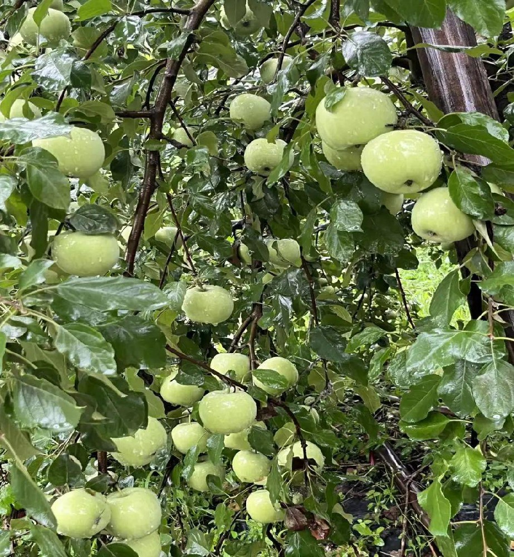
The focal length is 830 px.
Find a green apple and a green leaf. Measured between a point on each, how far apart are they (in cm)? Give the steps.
Green apple: at (402, 161), depth ~ 72.7 cm
Green leaf: at (112, 293), depth ~ 67.7 cm
Gap in the image plane ~ 27.1 cm
Depth gap = 72.7 - 67.7 = 5.0 cm
Straight-line distance = sqrt(gap in the image plane**2 + depth gap**2) = sqrt(27.1**2 + 5.0**2) = 27.6 cm
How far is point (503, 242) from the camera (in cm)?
73.6
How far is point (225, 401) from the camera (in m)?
0.961
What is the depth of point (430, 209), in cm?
76.2
